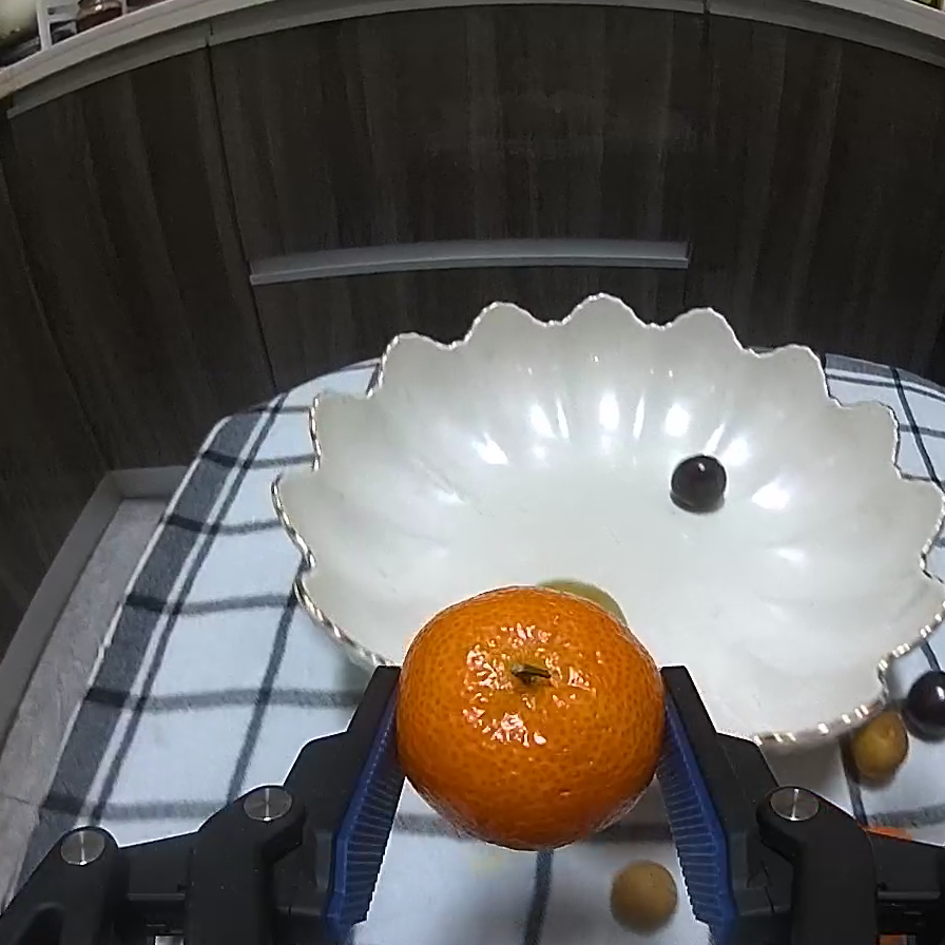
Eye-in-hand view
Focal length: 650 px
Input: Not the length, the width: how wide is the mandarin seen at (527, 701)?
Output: 4.2 centimetres
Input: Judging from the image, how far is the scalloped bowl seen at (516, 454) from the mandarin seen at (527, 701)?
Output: 27.0 centimetres
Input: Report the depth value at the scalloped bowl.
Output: 35.4 centimetres
